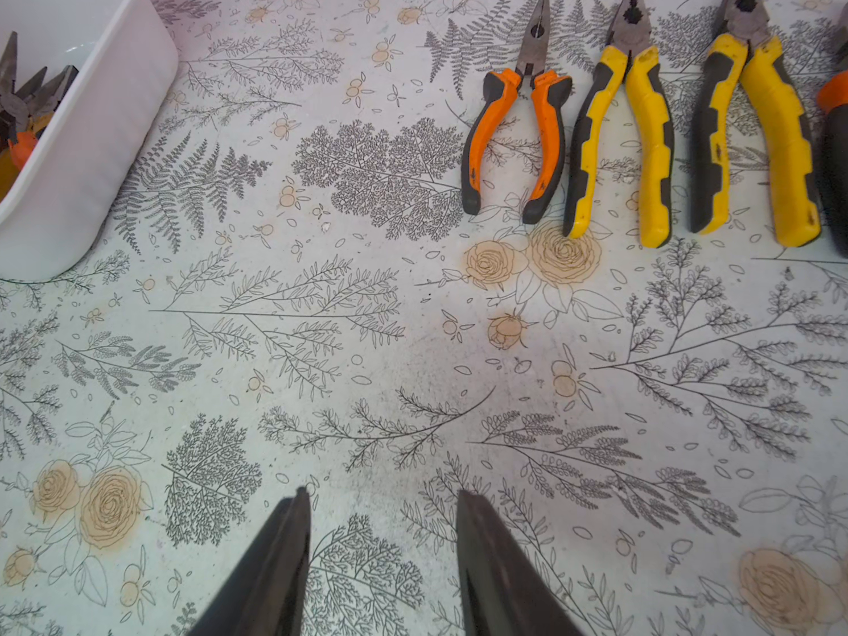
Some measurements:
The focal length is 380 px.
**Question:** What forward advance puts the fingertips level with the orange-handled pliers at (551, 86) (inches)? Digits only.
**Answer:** 8.0

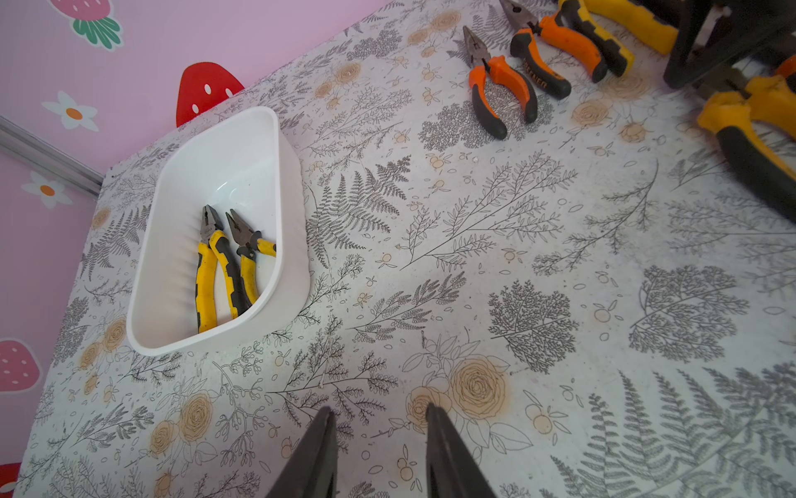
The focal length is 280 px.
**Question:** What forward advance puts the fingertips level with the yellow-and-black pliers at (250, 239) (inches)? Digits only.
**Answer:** 8.4

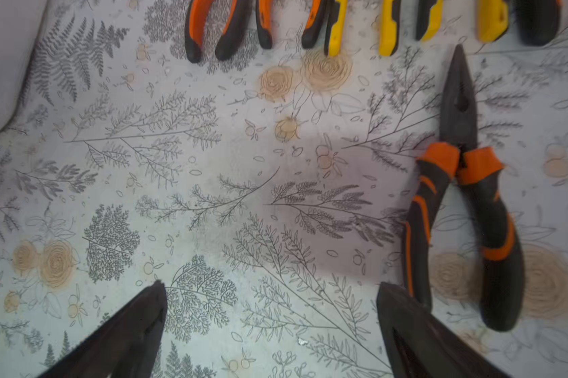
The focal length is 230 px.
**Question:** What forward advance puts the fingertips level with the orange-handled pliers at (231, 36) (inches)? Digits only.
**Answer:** 6.0

